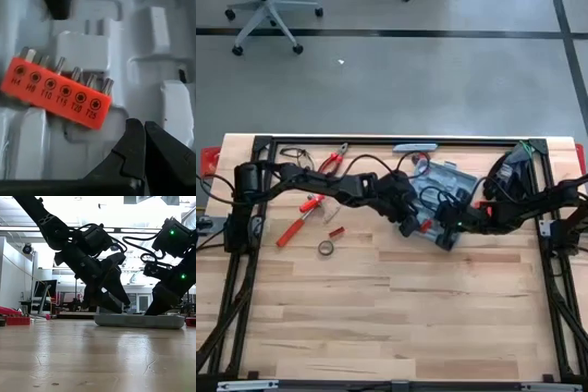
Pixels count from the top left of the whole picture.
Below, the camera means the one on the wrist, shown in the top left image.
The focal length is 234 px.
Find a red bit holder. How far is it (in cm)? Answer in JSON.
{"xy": [55, 96], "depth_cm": 11.5}
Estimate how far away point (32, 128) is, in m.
0.110
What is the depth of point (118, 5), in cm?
15.2
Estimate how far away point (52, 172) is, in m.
0.110
